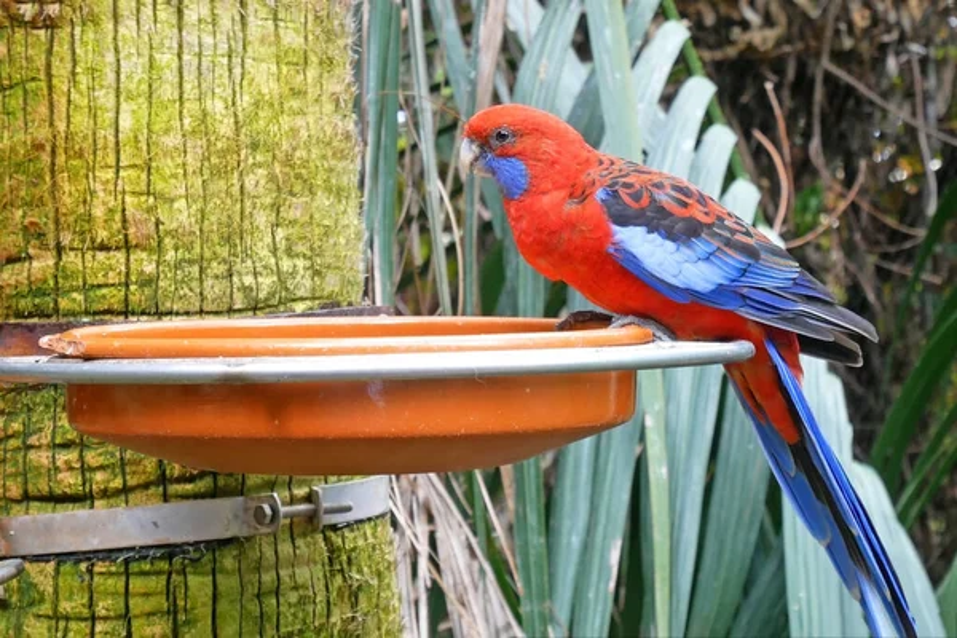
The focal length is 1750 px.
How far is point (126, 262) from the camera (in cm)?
97.7
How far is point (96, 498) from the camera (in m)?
0.969
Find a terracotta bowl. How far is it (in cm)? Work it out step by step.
Pixel: (343, 404)
Edge pixels: (70, 394), (630, 394)
Apparent size = 630 - 70 = 560 px
Actual size: about 27.0 cm
Distance from the camera = focal length * actual size / apparent size = 1750 * 27.0 / 560 = 84.4 cm
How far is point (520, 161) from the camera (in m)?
1.214
